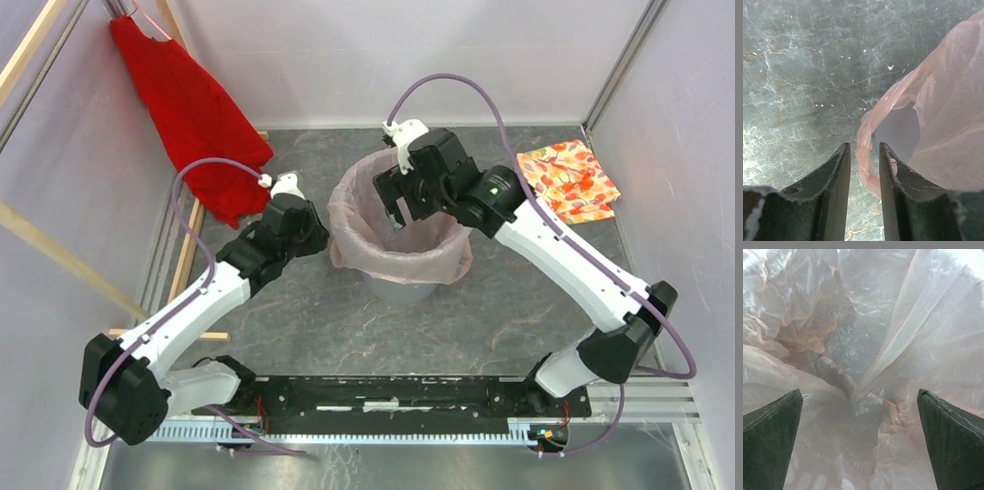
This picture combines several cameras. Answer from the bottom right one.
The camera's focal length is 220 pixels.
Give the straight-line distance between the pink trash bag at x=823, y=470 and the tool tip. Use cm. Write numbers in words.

twelve centimetres

